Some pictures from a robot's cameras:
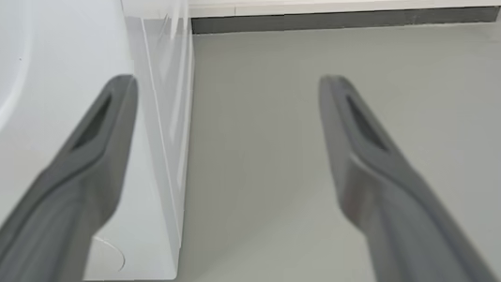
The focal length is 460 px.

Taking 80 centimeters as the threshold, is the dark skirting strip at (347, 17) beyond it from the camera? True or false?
True
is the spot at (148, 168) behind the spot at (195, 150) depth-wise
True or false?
False
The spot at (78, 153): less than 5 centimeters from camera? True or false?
False
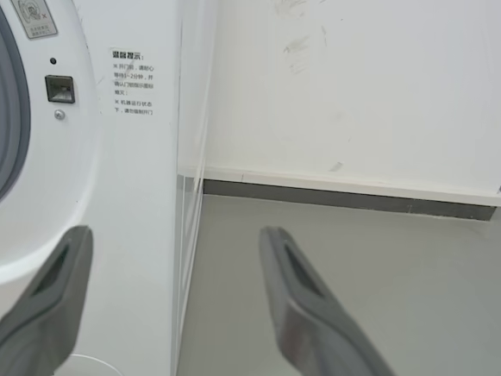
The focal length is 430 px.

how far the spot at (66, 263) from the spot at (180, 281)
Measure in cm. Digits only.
42.8
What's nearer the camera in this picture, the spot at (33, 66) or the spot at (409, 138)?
spot at (33, 66)
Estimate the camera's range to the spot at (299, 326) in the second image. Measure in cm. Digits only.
8.9
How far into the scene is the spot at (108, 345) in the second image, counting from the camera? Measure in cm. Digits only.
47.6
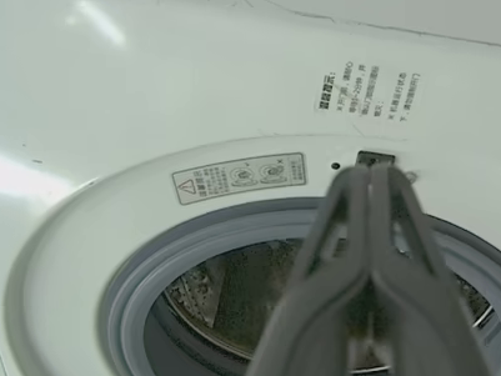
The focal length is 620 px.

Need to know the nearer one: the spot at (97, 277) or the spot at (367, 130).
spot at (367, 130)
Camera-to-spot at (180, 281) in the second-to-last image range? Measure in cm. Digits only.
50.2
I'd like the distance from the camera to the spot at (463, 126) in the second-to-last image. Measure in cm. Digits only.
96.3
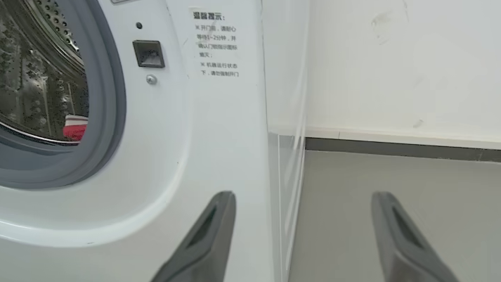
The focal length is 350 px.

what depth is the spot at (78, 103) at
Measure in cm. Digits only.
71.3
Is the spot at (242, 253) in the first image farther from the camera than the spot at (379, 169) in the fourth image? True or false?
False
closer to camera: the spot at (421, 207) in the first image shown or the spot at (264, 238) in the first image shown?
spot at (421, 207) in the first image shown
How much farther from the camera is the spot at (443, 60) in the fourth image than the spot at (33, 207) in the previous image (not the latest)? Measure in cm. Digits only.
39.6
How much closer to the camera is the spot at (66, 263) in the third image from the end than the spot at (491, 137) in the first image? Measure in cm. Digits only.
70.6
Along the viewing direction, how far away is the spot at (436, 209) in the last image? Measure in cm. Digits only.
75.6
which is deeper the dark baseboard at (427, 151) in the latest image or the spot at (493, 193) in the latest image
dark baseboard at (427, 151) in the latest image
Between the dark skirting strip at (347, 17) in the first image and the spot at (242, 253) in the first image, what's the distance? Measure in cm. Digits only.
57.8
